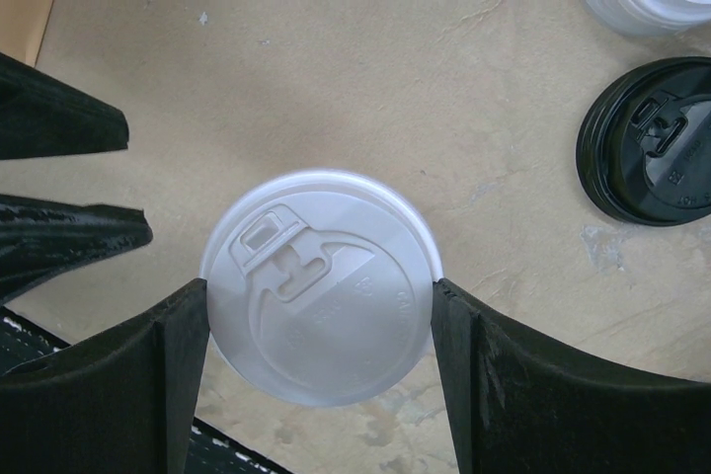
hand lateral shift for the black round plastic lid at <657, 143>: 0.174 metres right
the black round plastic lid at <657, 143> along-axis offset from fingertips: 0.096 metres
the white round plastic lid at <322, 267> from gripper fingertips: 0.009 metres
